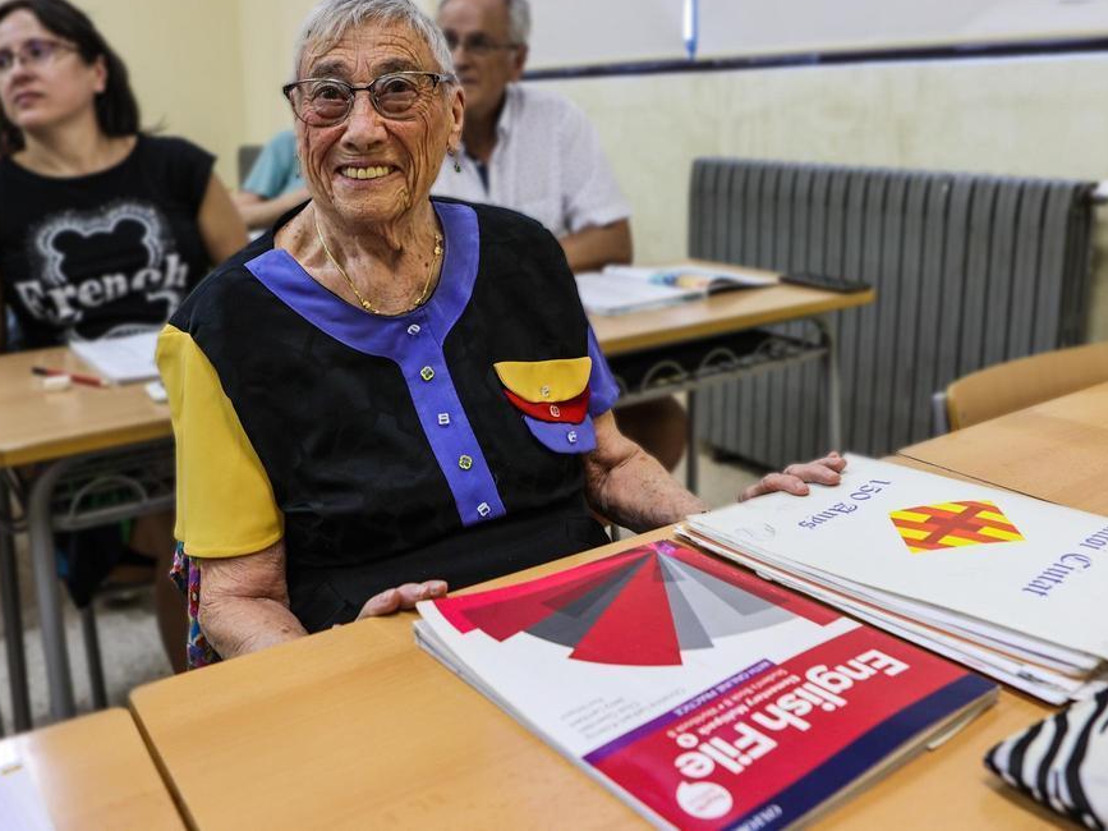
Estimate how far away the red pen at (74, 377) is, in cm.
182.9
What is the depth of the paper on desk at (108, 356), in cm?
195.7
